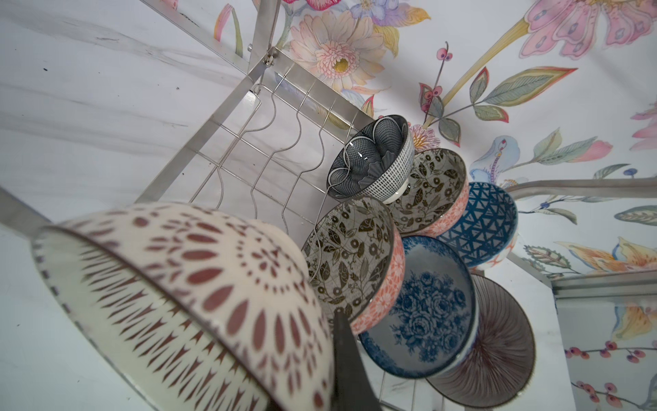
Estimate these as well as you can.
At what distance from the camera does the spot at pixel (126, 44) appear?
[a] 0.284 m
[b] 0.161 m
a
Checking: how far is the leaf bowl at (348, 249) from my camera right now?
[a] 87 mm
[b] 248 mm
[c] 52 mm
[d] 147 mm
b
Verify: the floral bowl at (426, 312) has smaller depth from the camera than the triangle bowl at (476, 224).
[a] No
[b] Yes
b
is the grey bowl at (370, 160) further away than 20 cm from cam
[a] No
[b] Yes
b
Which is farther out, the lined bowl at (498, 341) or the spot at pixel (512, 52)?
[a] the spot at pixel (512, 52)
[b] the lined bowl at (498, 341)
a
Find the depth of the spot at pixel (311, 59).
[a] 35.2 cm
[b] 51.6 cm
a
